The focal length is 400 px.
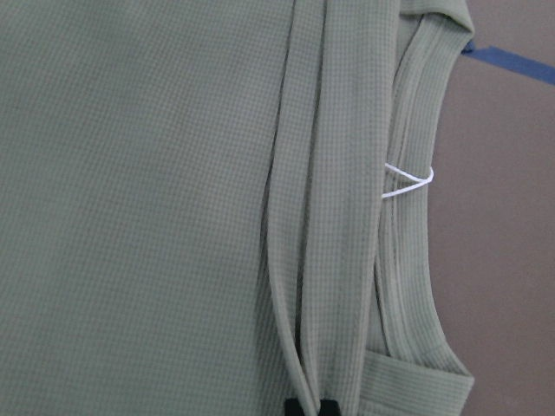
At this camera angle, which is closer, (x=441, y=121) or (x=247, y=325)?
(x=247, y=325)

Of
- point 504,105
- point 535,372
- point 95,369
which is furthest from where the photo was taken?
point 504,105

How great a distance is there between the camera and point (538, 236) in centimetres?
18.7

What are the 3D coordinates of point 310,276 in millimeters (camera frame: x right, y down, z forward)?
(13, 27, 156)

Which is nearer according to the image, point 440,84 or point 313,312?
point 313,312

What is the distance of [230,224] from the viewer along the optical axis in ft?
0.530

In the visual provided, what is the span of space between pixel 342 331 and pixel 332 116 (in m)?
0.089

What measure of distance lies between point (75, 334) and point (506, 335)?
176 millimetres

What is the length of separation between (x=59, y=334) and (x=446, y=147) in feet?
0.587

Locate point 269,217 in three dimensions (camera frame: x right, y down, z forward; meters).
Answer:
(-0.004, 0.004, 0.164)

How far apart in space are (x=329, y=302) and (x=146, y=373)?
7.2cm

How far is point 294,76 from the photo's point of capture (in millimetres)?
176

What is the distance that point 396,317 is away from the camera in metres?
0.164

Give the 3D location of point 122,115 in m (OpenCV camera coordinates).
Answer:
(-0.062, -0.036, 0.158)

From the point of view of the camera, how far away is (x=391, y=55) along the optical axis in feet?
0.585

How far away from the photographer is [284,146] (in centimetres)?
17.0

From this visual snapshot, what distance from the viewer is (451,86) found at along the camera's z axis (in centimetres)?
19.4

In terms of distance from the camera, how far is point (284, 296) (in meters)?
0.155

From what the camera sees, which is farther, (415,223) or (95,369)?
(415,223)

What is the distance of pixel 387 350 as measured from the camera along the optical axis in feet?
0.527

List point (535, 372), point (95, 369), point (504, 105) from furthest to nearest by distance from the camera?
point (504, 105) → point (535, 372) → point (95, 369)

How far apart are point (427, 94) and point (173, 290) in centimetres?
14.5

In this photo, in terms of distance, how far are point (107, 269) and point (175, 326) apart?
0.033 m
